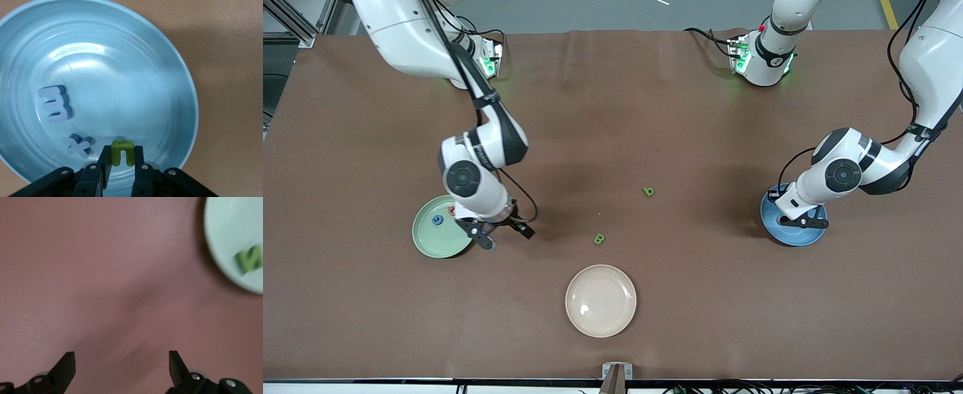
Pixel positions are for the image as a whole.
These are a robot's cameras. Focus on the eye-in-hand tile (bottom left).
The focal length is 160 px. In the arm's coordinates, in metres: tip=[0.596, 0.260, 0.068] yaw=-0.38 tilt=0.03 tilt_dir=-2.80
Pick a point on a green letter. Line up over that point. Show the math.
Green letter: at (250, 258)
Spot straight below the gripper: (125, 330)
Gap right in the picture ≈ 0.169 m
Gap up in the picture ≈ 0.101 m
Picture right, in the arm's axes = (cos(yaw), sin(yaw)) = (cos(-0.38), sin(-0.38)) = (0.929, -0.371)
Picture up, in the arm's axes = (-sin(yaw), cos(yaw)) = (0.371, 0.929)
Move = gap right × picture right + gap up × picture up = 0.169 × (0.929, -0.371) + 0.101 × (0.371, 0.929) = (0.194, 0.031) m
New position = tip + move = (0.596, 0.260) + (0.194, 0.031) = (0.790, 0.291) m
Length of the move = √(0.194² + 0.031²) = 0.196 m
Already lined up (within 0.02 m)? 0.196 ≥ 0.02, so no
